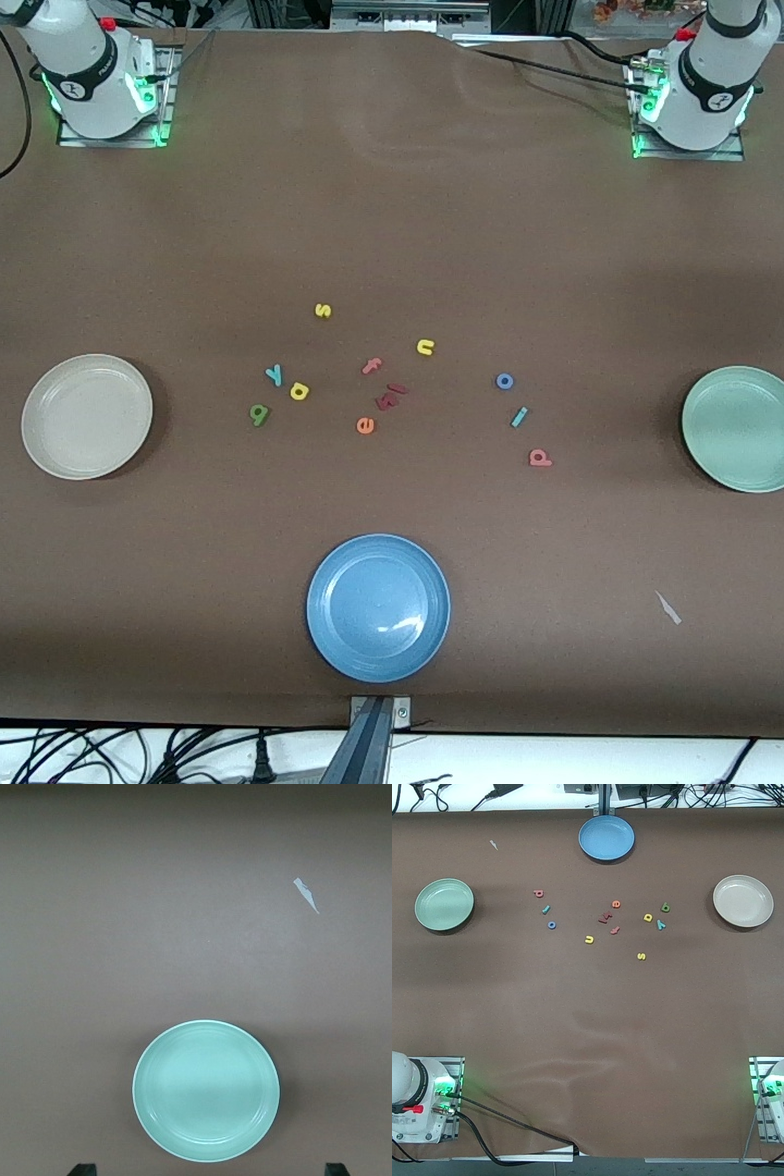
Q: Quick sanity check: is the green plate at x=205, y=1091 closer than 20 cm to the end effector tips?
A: No.
